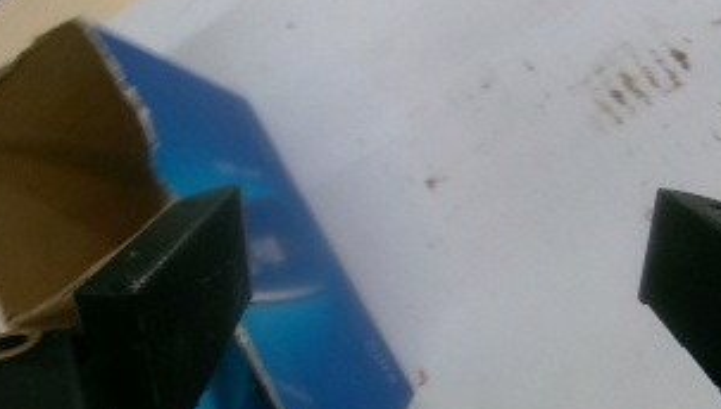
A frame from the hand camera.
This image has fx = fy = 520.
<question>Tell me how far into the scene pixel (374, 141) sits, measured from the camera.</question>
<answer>36.5 centimetres.</answer>
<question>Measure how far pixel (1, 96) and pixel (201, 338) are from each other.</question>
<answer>23.3 centimetres.</answer>
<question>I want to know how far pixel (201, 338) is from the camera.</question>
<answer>8.5 centimetres.</answer>
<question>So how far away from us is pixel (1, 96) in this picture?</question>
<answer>25.4 centimetres.</answer>
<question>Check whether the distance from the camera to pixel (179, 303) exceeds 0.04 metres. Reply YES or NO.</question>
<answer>YES.</answer>
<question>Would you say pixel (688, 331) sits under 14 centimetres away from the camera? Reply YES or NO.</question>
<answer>YES.</answer>
